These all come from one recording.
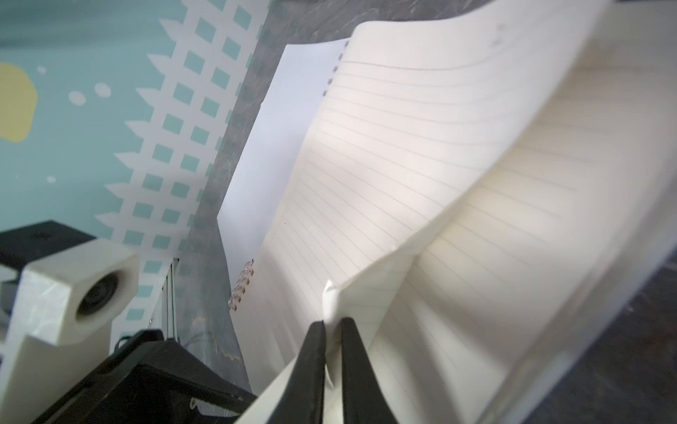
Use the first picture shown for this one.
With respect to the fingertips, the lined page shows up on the right side of the frame.
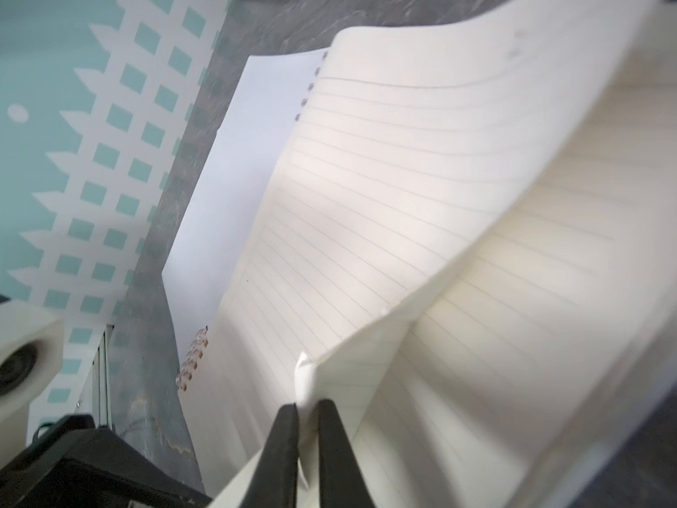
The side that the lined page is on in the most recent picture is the right.
